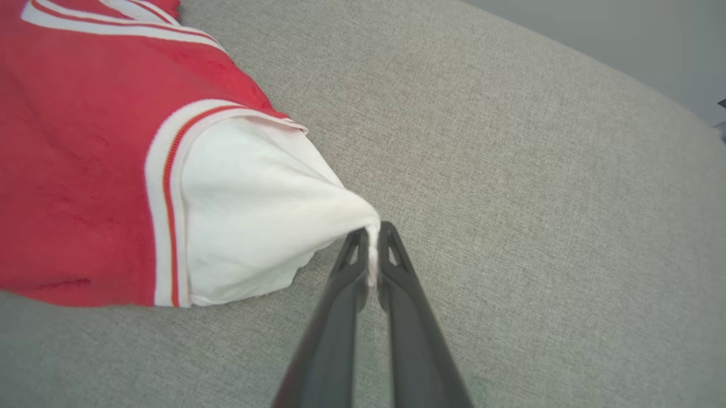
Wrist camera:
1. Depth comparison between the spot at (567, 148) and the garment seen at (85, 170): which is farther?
spot at (567, 148)
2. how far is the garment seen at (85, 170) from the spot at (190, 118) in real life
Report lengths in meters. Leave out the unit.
0.076
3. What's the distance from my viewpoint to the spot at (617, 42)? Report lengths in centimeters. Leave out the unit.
35.3
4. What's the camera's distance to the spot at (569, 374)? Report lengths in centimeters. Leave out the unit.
16.0
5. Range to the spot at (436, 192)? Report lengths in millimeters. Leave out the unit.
183
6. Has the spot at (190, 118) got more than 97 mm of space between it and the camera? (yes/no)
Yes
